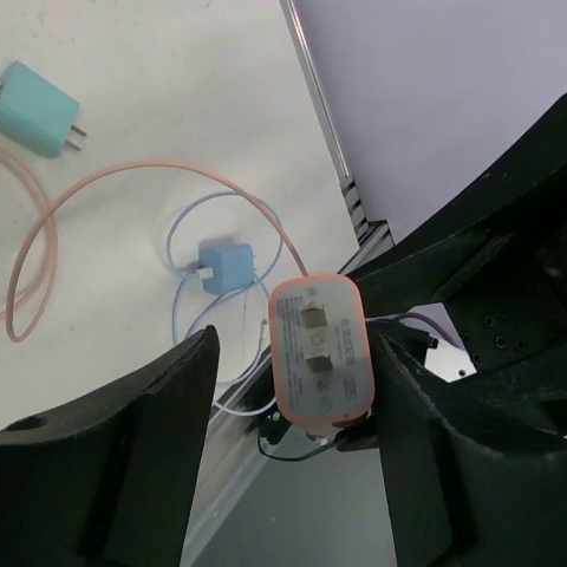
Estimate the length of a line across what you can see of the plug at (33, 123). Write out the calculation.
Real size ≈ 4.3 cm
Endpoints: (22, 144), (54, 86)
Size in the image = sqrt((54 - 22)^2 + (144 - 86)^2) = 66 px
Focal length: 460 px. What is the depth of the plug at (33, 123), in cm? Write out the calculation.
Distance from the camera = focal length * real size / size in the image = 460 * 4.3 / 66 = 30.0 cm
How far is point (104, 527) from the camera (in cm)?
7.0
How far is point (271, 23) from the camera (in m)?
0.523
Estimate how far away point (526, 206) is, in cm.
15.9
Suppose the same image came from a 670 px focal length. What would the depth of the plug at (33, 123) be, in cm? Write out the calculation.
Distance from the camera = focal length * real size / size in the image = 670 * 4.3 / 66 = 43.7 cm
